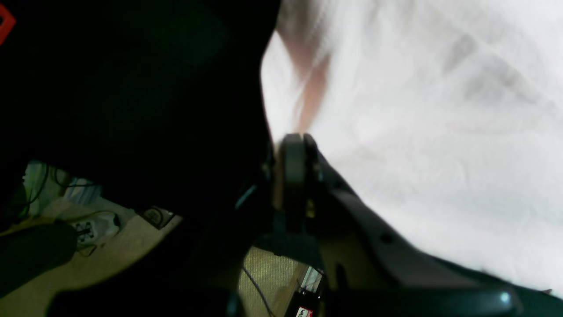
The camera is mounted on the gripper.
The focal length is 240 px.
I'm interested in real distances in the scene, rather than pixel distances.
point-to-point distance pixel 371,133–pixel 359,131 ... 0.7 centimeters
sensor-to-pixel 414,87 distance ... 13.3 centimeters
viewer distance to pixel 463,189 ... 13.7 centimeters
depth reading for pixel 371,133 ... 13.3 centimeters
